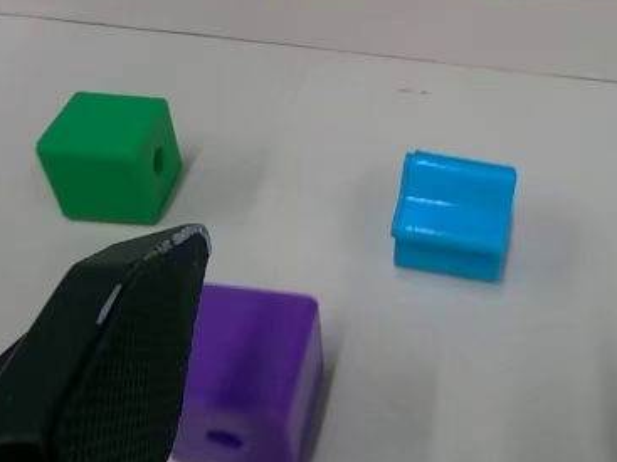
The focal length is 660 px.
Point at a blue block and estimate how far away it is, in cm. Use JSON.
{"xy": [453, 212], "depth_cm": 17.8}
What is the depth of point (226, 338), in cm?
13.6
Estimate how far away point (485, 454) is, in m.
0.14
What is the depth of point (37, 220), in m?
0.20
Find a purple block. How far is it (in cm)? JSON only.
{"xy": [247, 378], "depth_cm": 13.0}
